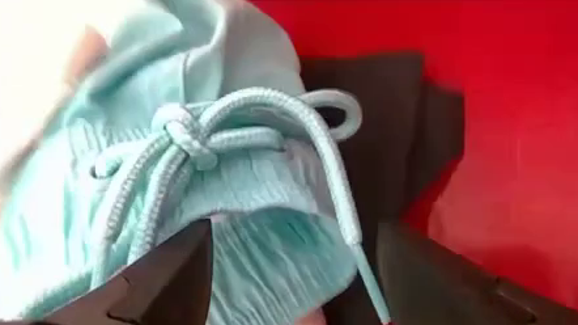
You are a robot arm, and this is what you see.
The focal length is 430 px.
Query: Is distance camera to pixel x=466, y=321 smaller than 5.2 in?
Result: yes
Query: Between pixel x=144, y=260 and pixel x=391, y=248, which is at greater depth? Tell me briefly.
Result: The more distant is pixel x=391, y=248.
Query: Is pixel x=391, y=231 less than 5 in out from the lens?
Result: yes
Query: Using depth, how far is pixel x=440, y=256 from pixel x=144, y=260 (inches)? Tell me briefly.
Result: It's about 2.2 in.
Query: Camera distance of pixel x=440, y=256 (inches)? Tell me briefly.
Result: Its depth is about 3.4 in.
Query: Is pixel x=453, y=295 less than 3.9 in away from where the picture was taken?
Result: yes
